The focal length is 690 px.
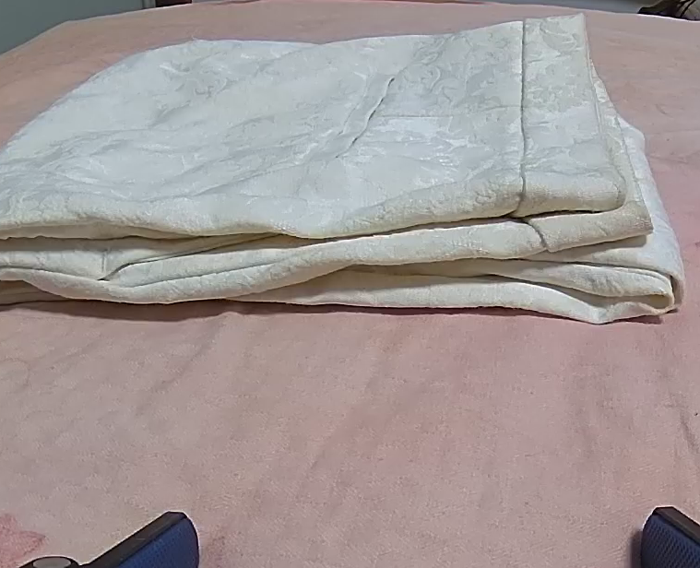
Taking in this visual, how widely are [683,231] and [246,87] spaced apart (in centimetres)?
21.7

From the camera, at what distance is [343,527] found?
147 mm

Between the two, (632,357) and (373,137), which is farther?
(373,137)

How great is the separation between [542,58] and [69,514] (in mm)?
272

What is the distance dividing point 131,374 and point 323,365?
0.187 feet

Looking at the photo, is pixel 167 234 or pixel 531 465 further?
pixel 167 234

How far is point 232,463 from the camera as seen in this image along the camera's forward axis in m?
0.17

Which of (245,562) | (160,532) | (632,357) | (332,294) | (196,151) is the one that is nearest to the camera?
(160,532)

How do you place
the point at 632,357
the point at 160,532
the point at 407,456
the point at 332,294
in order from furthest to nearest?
1. the point at 332,294
2. the point at 632,357
3. the point at 407,456
4. the point at 160,532

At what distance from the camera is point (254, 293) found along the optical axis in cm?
21.7

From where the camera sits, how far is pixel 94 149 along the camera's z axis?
282 millimetres

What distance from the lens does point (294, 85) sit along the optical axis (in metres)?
0.33

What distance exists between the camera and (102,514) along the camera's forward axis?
0.507 feet

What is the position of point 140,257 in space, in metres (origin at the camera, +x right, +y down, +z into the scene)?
(-0.068, -0.010, 0.218)

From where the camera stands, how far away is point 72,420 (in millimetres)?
182

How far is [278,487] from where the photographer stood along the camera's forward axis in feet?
0.52

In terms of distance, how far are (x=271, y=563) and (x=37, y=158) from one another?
218 millimetres

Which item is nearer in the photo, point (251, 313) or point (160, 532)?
point (160, 532)

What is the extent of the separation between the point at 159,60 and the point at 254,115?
0.10m

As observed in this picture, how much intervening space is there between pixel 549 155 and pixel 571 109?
0.159 ft

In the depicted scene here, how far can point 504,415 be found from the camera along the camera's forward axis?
17.3cm

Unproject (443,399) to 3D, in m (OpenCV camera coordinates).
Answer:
(0.025, 0.031, 0.180)

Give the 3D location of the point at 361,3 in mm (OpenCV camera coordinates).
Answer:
(6, -279, 648)
